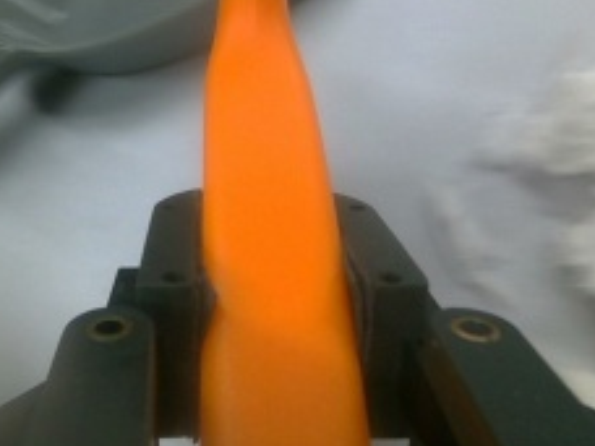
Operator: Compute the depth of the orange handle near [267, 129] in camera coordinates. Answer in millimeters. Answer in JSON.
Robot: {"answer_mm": 91}
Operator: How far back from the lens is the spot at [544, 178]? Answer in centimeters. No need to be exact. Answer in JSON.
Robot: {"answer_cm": 16}
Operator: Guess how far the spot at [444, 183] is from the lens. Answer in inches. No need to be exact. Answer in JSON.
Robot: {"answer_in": 6}
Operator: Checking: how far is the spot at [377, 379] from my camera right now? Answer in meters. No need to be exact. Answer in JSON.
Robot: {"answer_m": 0.08}
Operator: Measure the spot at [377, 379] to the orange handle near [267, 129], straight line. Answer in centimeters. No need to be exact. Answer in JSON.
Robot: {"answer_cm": 4}
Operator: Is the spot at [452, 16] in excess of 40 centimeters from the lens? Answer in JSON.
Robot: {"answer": false}
